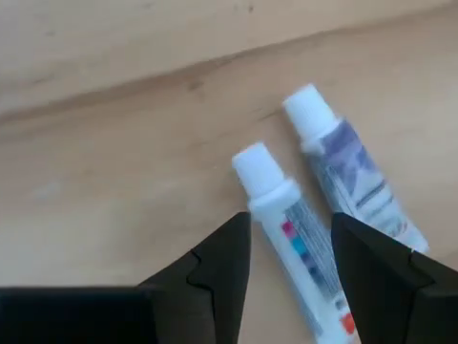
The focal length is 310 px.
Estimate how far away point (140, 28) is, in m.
0.131
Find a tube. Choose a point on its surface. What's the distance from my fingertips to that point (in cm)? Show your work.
Where the fingertips would meet: at (293, 229), depth ≈ 11.0 cm
Tube: at (352, 182), depth ≈ 13.2 cm
Ahead = object depth - fingertip depth = 13.2 - 11.0 = 2.2 cm
Right of the fingertips ≈ 2.7 cm
Down from the fingertips ≈ -1.6 cm
Straight-line distance = sqrt(ahead^2 + right^2 + down^2) = sqrt(2.2^2 + 2.7^2 + (-1.6)^2) = 3.8 cm
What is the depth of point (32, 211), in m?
0.127
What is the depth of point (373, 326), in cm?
7.6
